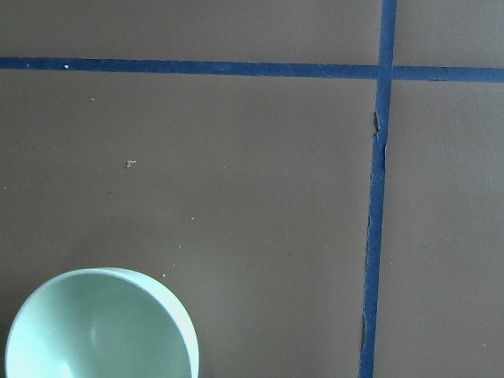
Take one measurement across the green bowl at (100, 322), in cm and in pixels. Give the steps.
Physical size ≈ 12.0 cm
Edge pixels: (13, 323), (191, 323)
Apparent size = 191 - 13 = 178 px
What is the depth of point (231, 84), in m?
0.314
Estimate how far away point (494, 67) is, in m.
0.290
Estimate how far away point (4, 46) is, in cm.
33.8
